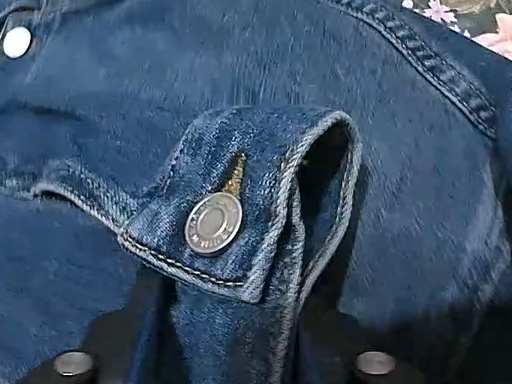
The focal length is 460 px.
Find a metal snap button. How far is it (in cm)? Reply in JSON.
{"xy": [213, 223], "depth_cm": 11.1}
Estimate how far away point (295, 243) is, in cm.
10.4
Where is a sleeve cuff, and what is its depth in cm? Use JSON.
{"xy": [296, 144], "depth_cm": 10.9}
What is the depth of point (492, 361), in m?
0.097
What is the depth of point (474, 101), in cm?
14.2
